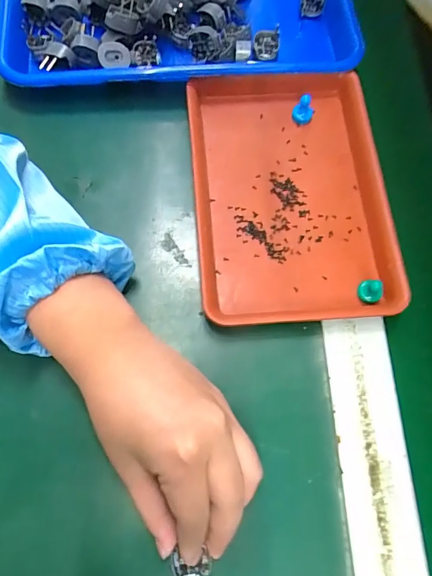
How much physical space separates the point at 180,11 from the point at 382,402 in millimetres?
395

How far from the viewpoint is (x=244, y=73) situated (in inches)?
14.61

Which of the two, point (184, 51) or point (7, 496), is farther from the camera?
point (184, 51)

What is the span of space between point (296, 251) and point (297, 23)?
0.876 feet

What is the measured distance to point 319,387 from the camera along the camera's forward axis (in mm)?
305

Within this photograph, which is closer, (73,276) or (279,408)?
(73,276)

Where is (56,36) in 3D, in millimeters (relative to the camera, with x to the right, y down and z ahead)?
(-149, -234, 377)

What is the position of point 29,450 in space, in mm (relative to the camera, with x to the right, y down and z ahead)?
(-129, 113, 281)

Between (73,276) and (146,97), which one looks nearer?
(73,276)

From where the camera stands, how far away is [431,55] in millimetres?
593

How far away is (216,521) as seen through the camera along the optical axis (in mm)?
246

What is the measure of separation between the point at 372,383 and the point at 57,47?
39.2 cm

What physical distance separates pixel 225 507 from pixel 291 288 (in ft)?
0.535

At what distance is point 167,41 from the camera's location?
1.300 ft

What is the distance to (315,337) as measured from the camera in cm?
31.7

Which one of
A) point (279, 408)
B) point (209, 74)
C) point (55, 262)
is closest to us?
point (55, 262)

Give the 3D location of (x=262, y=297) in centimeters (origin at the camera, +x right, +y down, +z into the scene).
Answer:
(3.7, 0.8, 31.9)

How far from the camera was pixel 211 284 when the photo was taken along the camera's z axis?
0.324 m

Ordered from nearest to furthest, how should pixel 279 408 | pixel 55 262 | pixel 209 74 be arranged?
pixel 55 262 < pixel 279 408 < pixel 209 74

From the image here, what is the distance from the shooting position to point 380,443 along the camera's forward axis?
292 mm

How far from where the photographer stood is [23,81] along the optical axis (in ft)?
1.164

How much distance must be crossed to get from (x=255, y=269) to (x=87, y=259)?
13.4 centimetres

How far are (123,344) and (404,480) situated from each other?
21.9cm
